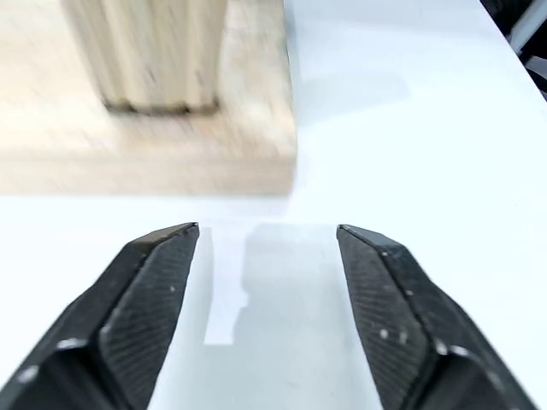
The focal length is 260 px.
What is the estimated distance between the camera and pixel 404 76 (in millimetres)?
158

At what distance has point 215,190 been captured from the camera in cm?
11.2

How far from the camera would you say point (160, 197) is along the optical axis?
0.111m

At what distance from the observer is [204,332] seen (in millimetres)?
92

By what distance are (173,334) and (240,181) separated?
62mm

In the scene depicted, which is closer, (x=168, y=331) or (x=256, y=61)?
(x=168, y=331)

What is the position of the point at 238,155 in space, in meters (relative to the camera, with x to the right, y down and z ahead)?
(-0.013, -0.024, 0.097)

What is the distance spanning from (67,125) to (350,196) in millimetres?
114

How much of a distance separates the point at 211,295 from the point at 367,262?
0.191 feet

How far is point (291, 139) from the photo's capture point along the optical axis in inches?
3.96

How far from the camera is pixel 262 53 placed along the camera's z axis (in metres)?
0.121

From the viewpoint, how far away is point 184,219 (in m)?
0.109

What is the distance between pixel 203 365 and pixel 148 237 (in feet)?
0.150

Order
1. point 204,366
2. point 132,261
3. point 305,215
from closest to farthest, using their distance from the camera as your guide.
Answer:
point 132,261
point 204,366
point 305,215

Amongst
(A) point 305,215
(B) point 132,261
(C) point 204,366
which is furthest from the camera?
(A) point 305,215

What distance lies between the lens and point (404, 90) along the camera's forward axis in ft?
0.498

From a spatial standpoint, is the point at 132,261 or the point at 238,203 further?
the point at 238,203

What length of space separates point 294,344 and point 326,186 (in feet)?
0.221

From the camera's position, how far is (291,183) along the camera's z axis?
0.112m

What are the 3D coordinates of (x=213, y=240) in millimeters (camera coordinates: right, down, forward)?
(-25, 9, 107)

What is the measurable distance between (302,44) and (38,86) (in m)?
0.141

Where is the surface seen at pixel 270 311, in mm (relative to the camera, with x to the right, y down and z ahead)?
(-1, 34, 95)

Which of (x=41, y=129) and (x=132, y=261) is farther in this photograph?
(x=41, y=129)
